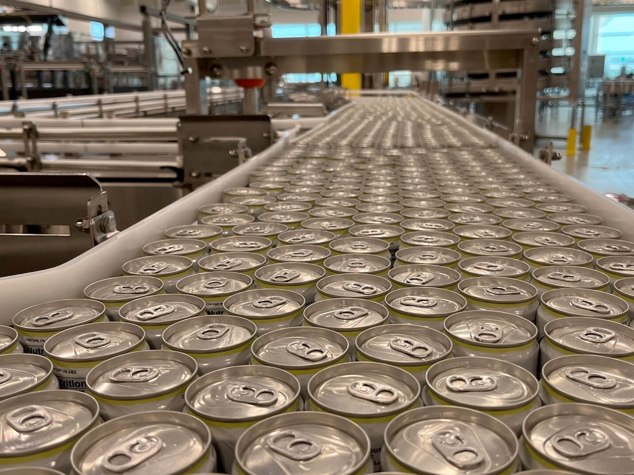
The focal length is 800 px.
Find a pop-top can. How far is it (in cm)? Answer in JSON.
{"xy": [145, 444], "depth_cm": 30.7}
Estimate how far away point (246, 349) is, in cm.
38.6
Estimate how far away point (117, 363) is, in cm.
36.9
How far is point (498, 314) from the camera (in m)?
0.419
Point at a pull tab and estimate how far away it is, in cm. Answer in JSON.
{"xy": [132, 453], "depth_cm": 30.2}
